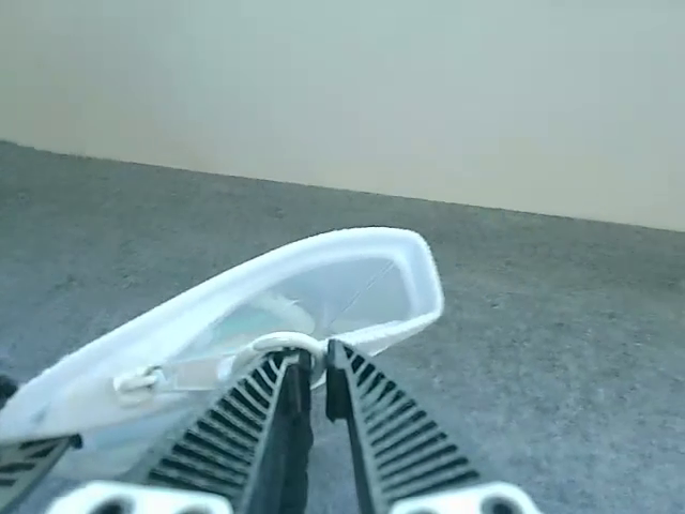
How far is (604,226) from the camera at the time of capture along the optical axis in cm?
49.0

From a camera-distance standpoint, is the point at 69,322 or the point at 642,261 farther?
the point at 642,261

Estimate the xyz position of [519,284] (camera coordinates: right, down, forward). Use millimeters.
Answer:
(138, 23, 405)

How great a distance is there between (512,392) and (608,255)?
206 millimetres

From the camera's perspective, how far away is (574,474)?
27.9cm

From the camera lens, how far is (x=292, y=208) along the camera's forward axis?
50.6 cm

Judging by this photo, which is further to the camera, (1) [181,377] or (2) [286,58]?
(2) [286,58]

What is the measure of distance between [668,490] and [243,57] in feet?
1.58

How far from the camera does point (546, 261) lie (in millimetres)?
435

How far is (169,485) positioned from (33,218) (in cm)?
51.7

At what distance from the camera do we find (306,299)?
15.0 centimetres

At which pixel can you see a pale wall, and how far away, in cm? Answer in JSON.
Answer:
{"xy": [321, 85], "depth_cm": 49.4}

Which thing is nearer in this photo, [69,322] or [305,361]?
[305,361]

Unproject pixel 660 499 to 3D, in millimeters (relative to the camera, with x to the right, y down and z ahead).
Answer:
(170, 135, 267)

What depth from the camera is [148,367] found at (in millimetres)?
131

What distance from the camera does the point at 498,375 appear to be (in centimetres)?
32.7

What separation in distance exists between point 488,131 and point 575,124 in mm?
82

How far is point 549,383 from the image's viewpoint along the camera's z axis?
329 millimetres
